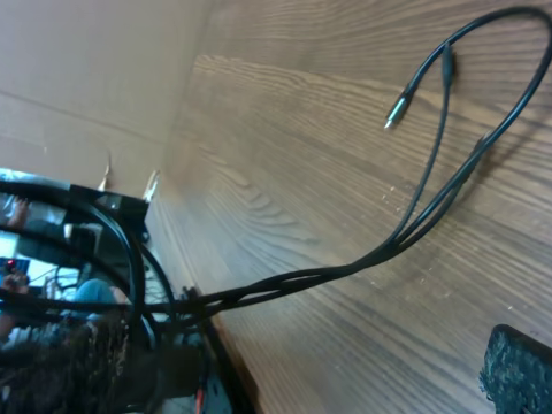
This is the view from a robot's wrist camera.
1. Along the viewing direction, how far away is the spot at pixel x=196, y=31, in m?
~0.880 metres.
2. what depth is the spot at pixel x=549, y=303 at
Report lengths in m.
~0.198 metres.
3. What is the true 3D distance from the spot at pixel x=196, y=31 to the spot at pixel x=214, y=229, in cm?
~53.0 centimetres.
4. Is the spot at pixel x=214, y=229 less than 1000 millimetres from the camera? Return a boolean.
True
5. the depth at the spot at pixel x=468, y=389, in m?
~0.226 metres.
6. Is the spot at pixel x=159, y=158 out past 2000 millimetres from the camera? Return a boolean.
False
